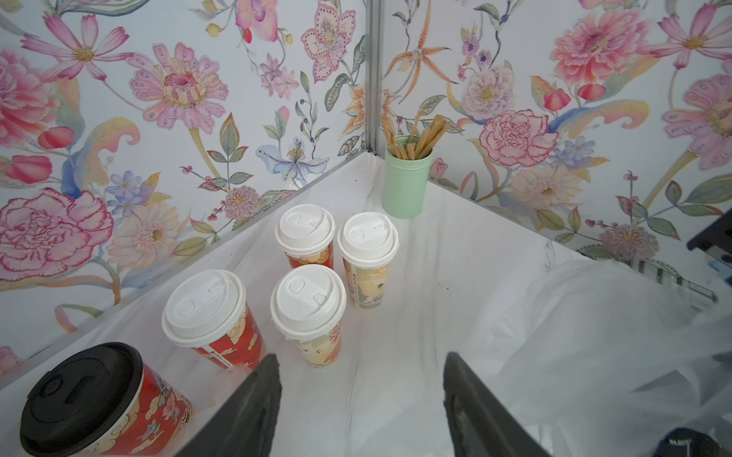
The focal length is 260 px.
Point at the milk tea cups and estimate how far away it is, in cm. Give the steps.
Position in the image: (317, 348)
Edge pixels: (271, 310), (340, 319)
Apparent size = sqrt((340 - 271)^2 + (319 - 310)^2) = 70 px
Actual size ≈ 8.2 cm
Depth = focal length * actual size / apparent size = 260 * 8.2 / 70 = 30.5 cm
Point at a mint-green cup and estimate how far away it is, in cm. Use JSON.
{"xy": [406, 186], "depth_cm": 56.3}
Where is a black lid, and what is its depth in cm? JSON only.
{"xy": [79, 392], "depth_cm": 23.7}
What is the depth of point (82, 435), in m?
0.22
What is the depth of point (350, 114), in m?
0.78
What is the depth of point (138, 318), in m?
0.47
